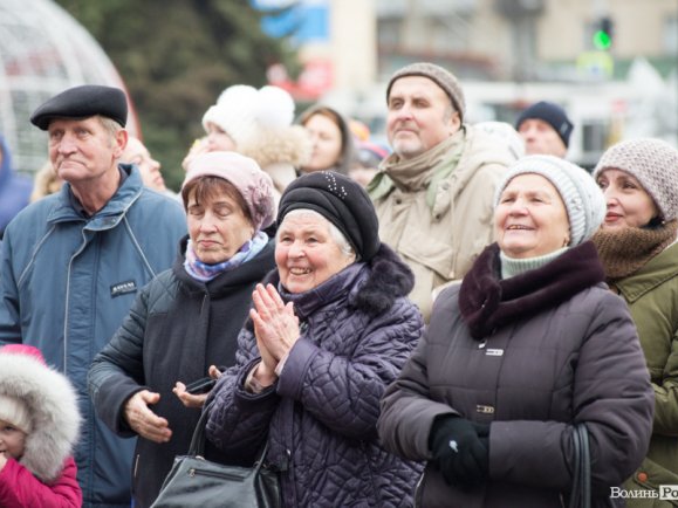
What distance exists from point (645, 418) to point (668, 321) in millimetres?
1820

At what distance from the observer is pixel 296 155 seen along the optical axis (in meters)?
16.0

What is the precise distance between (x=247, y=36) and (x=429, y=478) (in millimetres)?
56516

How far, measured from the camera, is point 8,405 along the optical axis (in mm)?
11485

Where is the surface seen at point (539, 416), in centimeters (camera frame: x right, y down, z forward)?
(61, 50, 897)

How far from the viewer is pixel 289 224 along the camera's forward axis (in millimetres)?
10554

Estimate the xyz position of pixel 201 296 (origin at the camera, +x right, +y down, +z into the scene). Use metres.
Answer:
(-0.54, 0.17, 11.54)

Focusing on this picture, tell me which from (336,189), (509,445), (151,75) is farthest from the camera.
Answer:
(151,75)

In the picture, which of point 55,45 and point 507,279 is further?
point 55,45

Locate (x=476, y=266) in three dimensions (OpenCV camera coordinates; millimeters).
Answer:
(448, 40, 9581)

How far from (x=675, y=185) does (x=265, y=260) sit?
5.40ft

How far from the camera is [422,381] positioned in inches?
377

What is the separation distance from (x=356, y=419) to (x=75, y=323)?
10.4 ft

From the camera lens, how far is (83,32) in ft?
150

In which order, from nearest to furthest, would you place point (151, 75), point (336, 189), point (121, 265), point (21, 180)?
1. point (336, 189)
2. point (121, 265)
3. point (21, 180)
4. point (151, 75)

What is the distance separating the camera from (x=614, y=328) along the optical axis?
897 centimetres

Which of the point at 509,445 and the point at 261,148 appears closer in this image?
the point at 509,445

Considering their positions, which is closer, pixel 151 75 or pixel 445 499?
pixel 445 499

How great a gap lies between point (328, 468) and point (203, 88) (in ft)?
175

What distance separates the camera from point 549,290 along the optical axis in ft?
29.8

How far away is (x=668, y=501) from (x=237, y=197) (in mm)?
2184

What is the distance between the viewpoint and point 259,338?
33.3ft

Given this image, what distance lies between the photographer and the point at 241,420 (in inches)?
401
